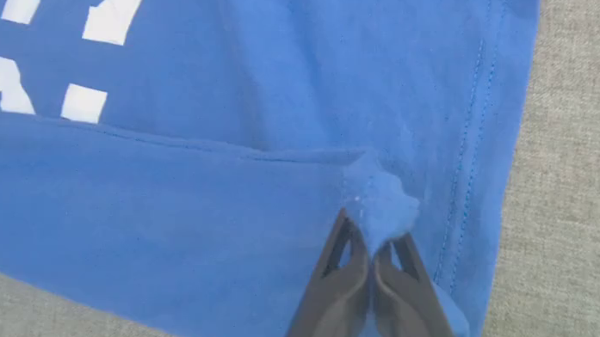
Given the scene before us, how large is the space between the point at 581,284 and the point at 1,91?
0.850 ft

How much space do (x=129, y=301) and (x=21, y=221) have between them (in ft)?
0.206

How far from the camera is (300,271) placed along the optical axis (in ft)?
0.454

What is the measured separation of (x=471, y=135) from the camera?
0.451 feet

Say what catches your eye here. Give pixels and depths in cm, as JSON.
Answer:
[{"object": "hem", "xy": [492, 82], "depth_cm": 13.7}]

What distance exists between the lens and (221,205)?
15.2cm

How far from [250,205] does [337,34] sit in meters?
0.073

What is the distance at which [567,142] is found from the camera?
127 millimetres

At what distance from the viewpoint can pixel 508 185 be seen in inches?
5.18

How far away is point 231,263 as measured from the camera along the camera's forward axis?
0.151m

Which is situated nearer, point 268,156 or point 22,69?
point 268,156

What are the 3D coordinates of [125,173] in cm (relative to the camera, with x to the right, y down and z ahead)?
(-6.5, 0.2, 16.9)

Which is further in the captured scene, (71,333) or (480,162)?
(71,333)

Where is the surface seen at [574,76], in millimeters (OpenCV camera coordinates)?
(90, -30, 130)

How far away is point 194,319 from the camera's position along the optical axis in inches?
6.28

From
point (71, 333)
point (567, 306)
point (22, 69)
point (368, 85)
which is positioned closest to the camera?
point (567, 306)

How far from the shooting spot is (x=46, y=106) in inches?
8.20

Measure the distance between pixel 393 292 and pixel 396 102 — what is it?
0.089 meters
